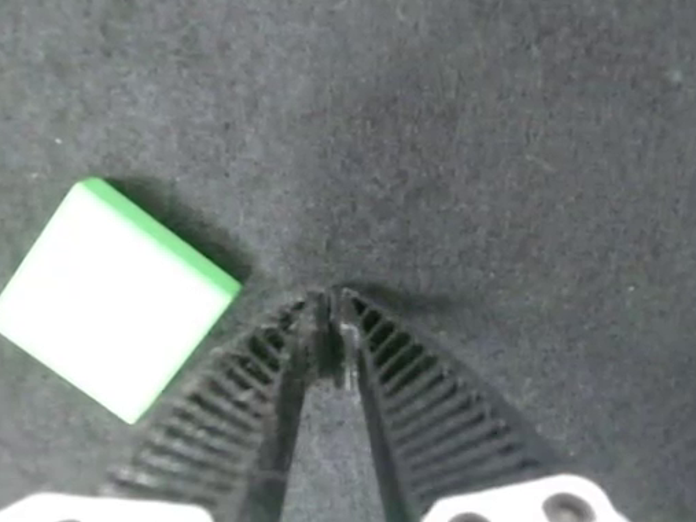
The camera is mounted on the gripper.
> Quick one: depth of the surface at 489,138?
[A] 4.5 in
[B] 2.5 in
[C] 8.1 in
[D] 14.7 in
A
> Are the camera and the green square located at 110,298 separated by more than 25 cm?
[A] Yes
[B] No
B
